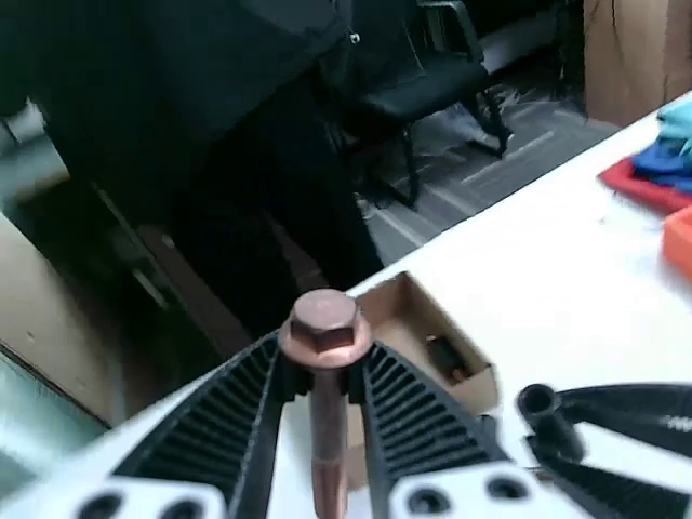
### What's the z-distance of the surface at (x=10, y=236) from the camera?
About 1.178 metres.

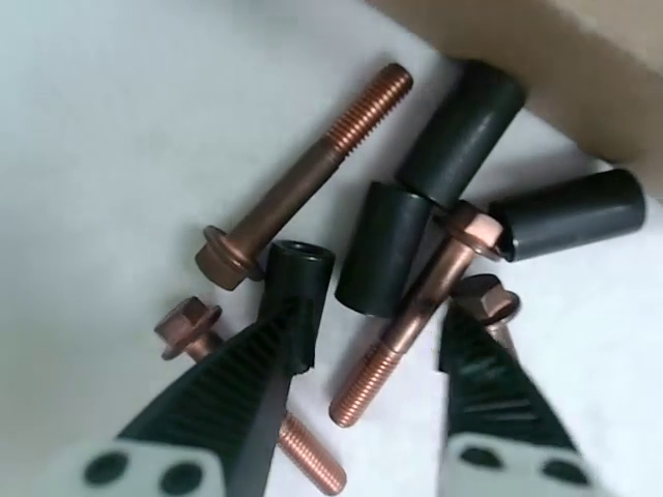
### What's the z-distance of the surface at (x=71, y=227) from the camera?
About 0.130 metres.

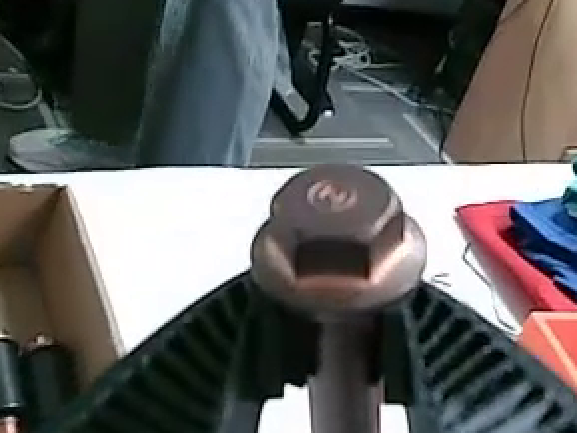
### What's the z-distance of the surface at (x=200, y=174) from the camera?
About 0.559 metres.

